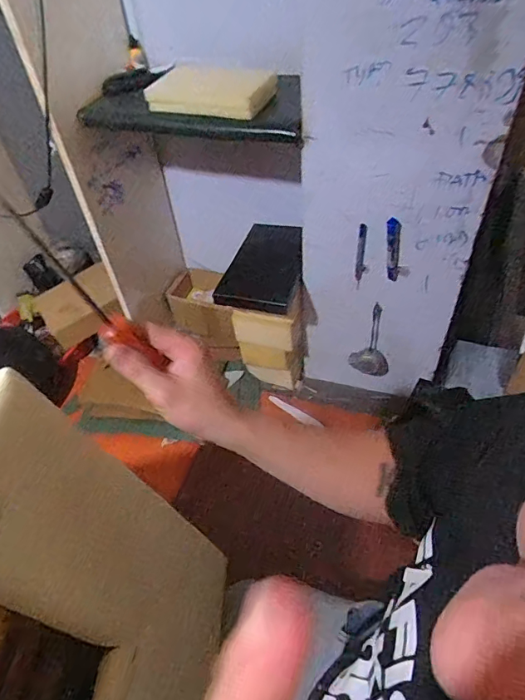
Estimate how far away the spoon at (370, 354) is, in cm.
108.9
